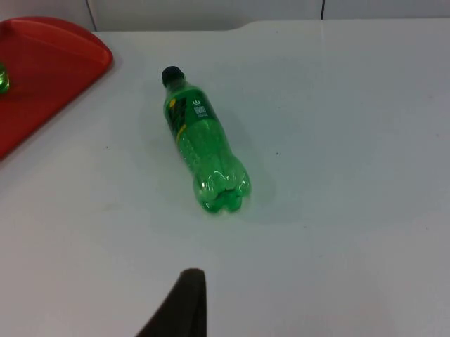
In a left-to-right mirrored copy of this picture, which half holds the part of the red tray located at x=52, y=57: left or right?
right
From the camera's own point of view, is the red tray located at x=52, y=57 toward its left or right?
left
